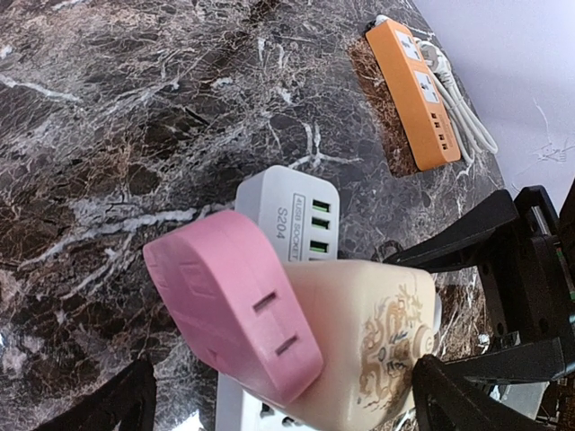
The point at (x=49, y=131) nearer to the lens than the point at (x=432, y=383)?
No
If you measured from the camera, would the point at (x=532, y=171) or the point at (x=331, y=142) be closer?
point at (x=331, y=142)
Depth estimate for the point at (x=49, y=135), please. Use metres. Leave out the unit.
0.119
